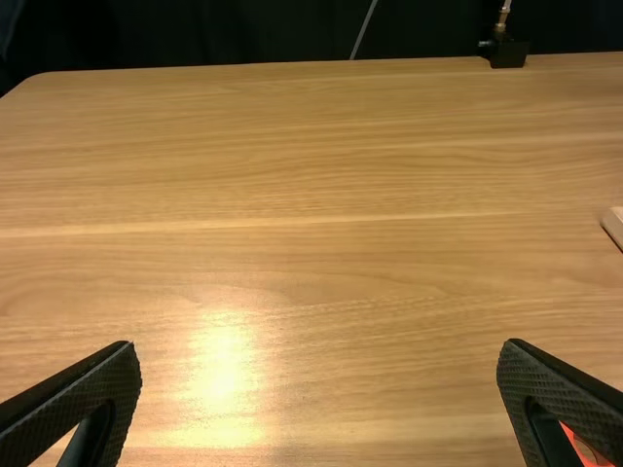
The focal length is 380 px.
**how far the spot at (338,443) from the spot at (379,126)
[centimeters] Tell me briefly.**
Around 33 centimetres.

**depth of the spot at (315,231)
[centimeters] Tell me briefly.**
30 centimetres, roughly.

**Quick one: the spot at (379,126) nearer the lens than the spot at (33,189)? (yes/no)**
No

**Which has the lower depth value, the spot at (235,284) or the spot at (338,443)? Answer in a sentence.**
Pretty sure it's the spot at (338,443).

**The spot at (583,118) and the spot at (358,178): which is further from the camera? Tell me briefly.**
Probably the spot at (583,118).

